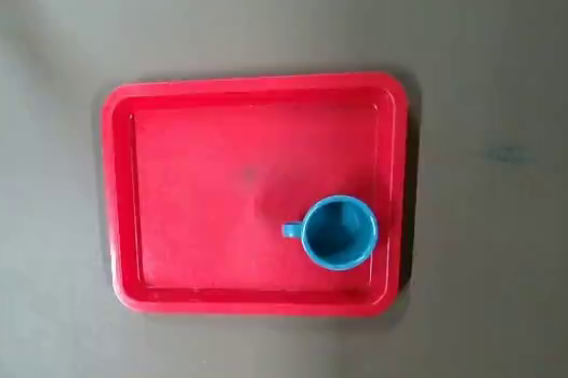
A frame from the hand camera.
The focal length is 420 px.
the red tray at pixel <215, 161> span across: 13 in
